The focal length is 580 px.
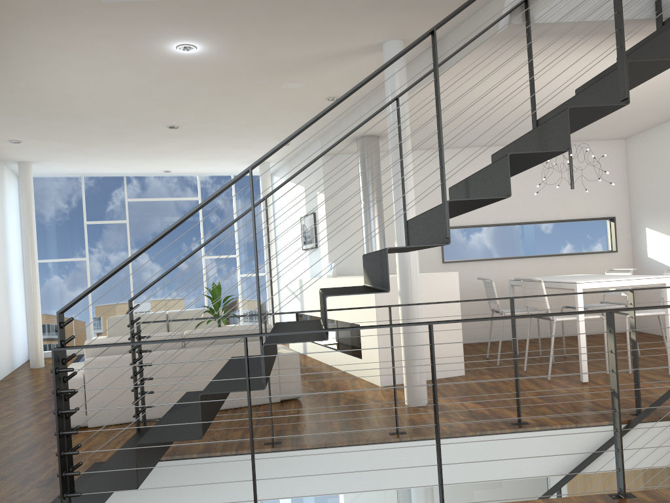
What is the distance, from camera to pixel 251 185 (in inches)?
85.6

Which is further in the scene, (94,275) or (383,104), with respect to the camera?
(94,275)

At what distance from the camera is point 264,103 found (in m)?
5.03

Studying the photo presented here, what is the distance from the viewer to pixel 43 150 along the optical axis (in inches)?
247

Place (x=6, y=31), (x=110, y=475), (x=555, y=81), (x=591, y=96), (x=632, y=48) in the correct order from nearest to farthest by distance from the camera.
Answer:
(x=110, y=475) < (x=591, y=96) < (x=632, y=48) < (x=6, y=31) < (x=555, y=81)

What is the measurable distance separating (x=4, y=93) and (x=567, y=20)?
12.9 feet

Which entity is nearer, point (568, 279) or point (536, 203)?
point (568, 279)

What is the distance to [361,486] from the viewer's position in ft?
10.2

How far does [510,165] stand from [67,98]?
144 inches

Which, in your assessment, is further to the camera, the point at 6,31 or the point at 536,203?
the point at 536,203

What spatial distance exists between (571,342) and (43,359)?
5.95m

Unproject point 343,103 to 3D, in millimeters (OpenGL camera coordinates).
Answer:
(79, 1462, -5189)

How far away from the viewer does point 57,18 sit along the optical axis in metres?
3.20

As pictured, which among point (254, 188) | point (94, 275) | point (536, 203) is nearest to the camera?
point (536, 203)

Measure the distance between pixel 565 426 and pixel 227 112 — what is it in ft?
12.5

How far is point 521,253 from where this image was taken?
21.9 feet

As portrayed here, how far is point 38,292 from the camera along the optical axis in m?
6.80

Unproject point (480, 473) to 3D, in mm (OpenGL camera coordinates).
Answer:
(787, -1116, -3138)

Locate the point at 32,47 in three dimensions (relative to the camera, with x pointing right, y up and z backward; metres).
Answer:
(-1.86, 1.35, -3.56)

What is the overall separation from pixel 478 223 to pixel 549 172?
3.28 feet

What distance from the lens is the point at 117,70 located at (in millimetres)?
4037

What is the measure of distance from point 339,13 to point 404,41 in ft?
2.14

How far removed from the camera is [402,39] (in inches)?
150
